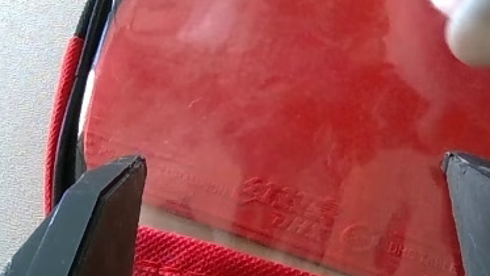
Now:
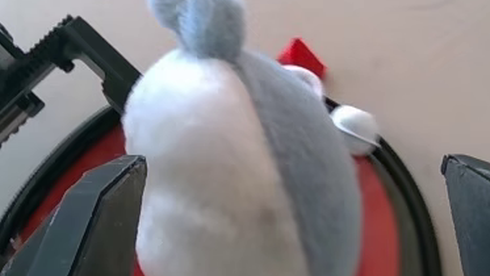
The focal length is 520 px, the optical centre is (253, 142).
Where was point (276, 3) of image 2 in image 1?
out of view
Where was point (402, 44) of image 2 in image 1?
out of view
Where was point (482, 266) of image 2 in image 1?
on the gripper
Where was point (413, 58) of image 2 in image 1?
out of view
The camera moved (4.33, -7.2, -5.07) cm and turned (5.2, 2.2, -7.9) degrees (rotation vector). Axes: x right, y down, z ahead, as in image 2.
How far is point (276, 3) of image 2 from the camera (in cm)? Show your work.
Same point in image 1: out of view, so can't triangulate
Depth by eye ≈ 27.2 cm
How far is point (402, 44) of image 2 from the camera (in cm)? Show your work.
Same point in image 1: out of view, so can't triangulate
Depth by eye ≈ 24.7 cm
